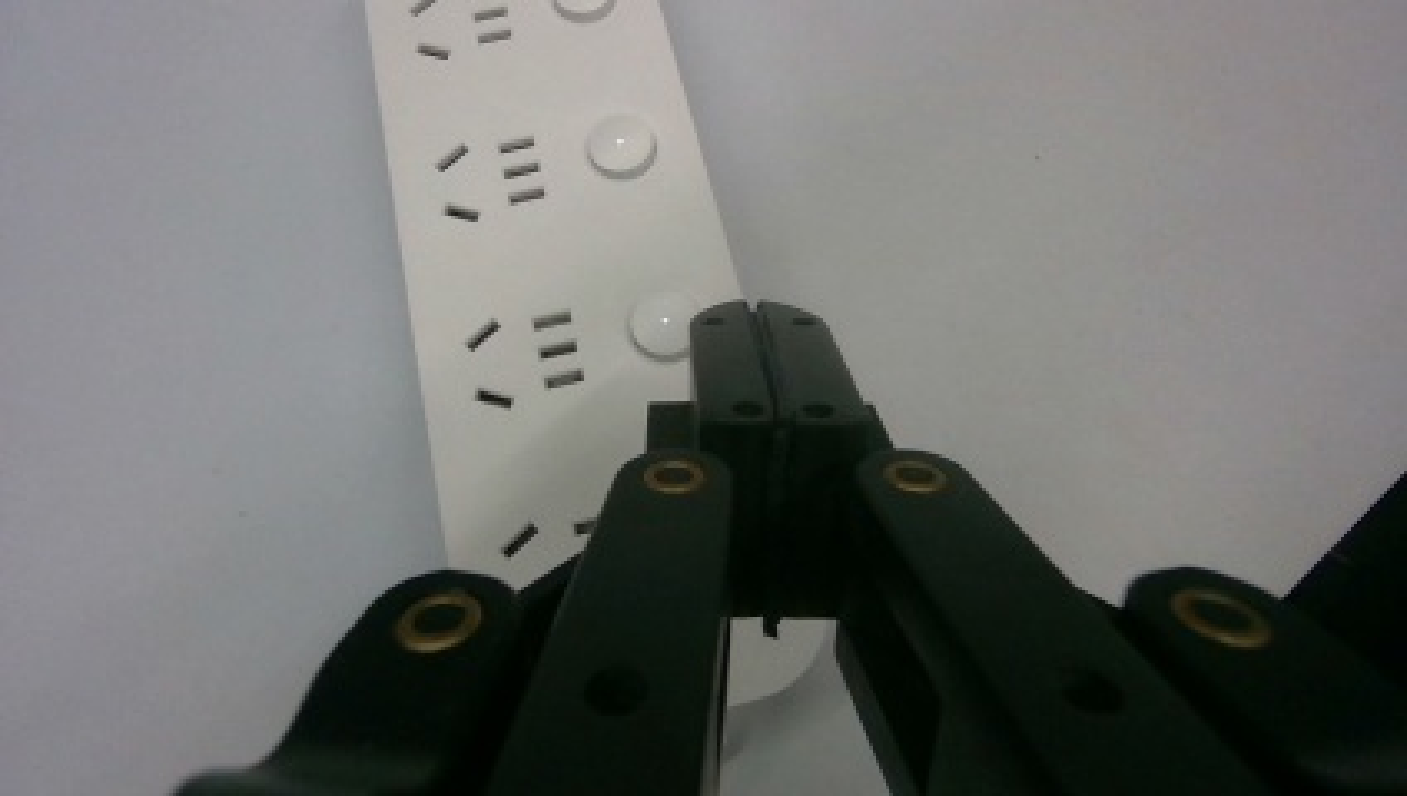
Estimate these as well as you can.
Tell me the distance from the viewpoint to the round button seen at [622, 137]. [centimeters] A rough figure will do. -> Roughly 16 cm.
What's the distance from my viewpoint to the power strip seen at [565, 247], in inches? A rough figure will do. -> Approximately 6 in.
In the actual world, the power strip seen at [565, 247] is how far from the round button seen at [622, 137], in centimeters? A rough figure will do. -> Approximately 3 cm.
